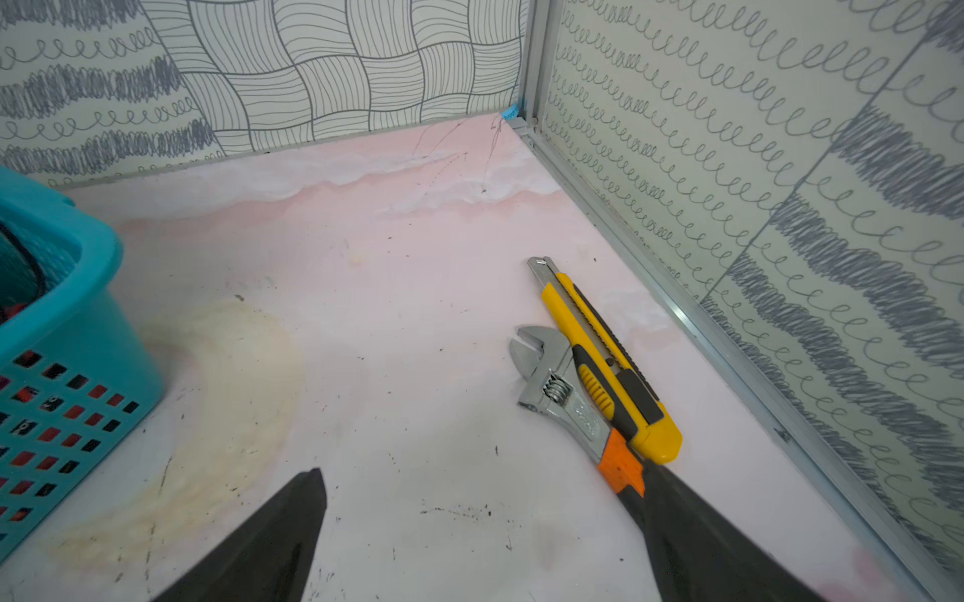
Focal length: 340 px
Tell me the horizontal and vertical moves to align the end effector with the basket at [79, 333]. Roughly 177 millimetres left and 7 millimetres up.
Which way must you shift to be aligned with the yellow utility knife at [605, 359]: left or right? Should be right.
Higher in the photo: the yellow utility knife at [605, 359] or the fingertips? In the photo, the yellow utility knife at [605, 359] appears higher than the fingertips.
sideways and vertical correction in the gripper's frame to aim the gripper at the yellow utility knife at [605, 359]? Move 84 millimetres right and 49 millimetres down.
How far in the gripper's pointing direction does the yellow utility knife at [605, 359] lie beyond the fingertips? Estimated 122 millimetres.
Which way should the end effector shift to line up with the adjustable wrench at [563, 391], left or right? From what I can see, right.
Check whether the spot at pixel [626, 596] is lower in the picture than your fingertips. Yes.
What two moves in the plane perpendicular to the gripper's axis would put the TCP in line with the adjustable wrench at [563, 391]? Move 54 millimetres right and 61 millimetres down.
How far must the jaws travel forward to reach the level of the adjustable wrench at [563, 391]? It's 106 millimetres.
